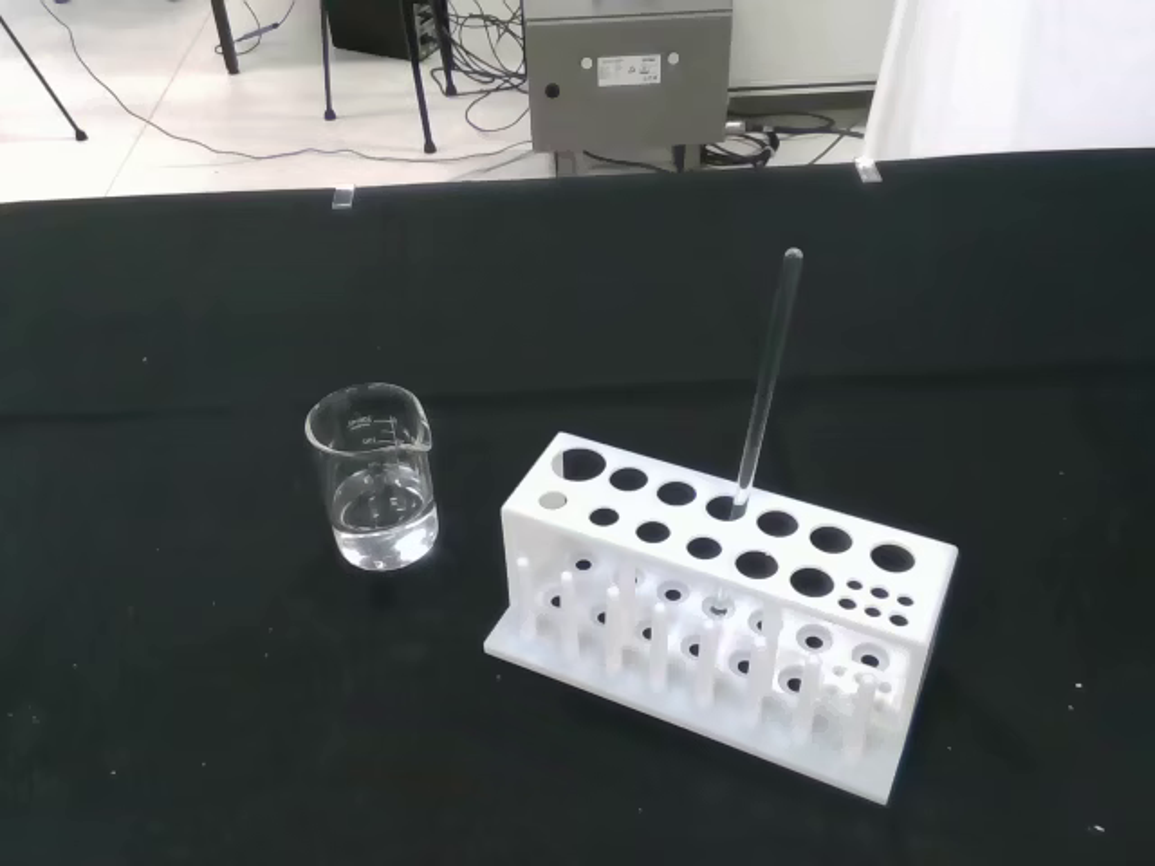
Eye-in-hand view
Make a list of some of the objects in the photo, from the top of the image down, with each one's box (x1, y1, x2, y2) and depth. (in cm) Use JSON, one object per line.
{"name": "gray metal box", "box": [523, 0, 733, 152], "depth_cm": 250.4}
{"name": "black cable", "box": [702, 128, 780, 170], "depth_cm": 284.8}
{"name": "glass stirring rod", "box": [729, 247, 803, 520], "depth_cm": 51.7}
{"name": "clear glass beaker", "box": [305, 384, 439, 570], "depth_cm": 69.1}
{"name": "white test tube rack", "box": [485, 433, 956, 803], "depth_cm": 55.1}

